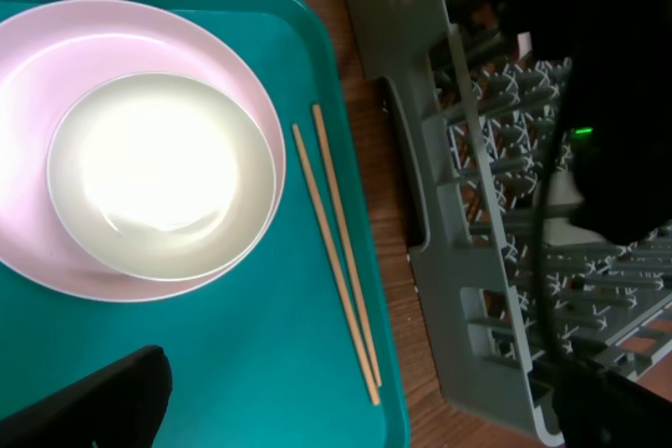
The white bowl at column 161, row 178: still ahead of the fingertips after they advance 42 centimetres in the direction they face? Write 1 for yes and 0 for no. 0
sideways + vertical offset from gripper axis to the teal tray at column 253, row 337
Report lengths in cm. 8.0 left / 13.1 down
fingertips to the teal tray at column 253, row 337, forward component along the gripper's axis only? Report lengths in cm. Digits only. 15.7
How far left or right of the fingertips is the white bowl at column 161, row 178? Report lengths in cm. 13.3 left
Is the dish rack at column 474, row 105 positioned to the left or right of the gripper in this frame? right
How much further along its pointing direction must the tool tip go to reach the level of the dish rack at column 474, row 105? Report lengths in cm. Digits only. 21.5
